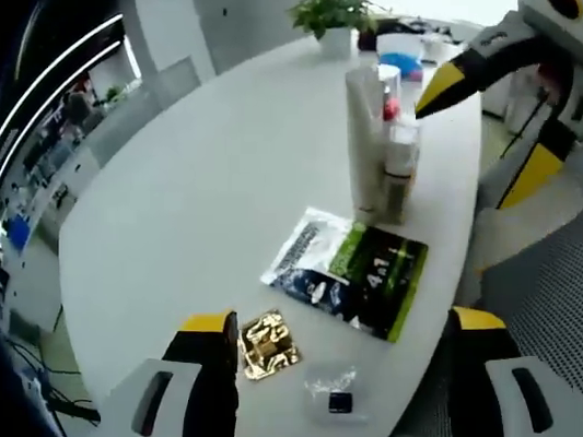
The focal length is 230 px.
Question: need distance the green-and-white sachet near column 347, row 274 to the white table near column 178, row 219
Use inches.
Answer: 11.6 inches

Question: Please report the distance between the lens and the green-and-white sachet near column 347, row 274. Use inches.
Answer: 9.3 inches

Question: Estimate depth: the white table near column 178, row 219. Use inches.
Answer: 14.6 inches

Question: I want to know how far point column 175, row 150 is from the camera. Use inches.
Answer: 21.5 inches

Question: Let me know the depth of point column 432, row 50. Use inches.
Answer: 26.7 inches

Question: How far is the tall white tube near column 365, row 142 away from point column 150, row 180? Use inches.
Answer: 20.4 inches

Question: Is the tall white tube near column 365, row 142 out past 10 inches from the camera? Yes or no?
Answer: No

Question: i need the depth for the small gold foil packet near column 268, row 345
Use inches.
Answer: 8.5 inches

